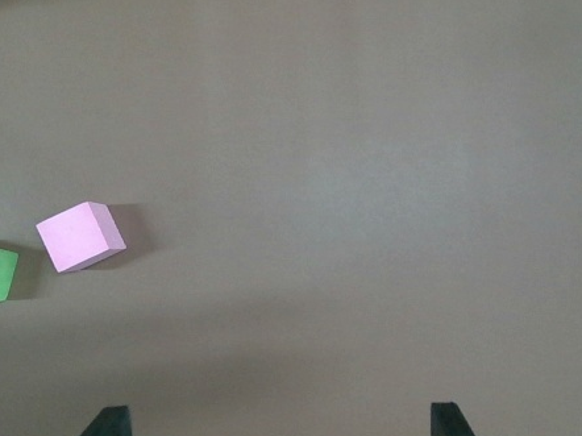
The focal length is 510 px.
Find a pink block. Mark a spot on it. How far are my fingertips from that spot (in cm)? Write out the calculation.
Where the fingertips would meet: pixel (282, 411), depth ≈ 16.4 cm
Pink block: pixel (80, 236), depth ≈ 56.0 cm
Ahead = object depth - fingertip depth = 56.0 - 16.4 = 39.6 cm
Right of the fingertips ≈ -24.9 cm
Down from the fingertips ≈ -4.8 cm
Total distance = sqrt(ahead^2 + right^2 + down^2) = sqrt(39.6^2 + (-24.9)^2 + (-4.8)^2) = 47.0 cm
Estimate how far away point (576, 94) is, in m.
0.639
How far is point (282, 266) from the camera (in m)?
0.624
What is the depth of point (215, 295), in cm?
62.0
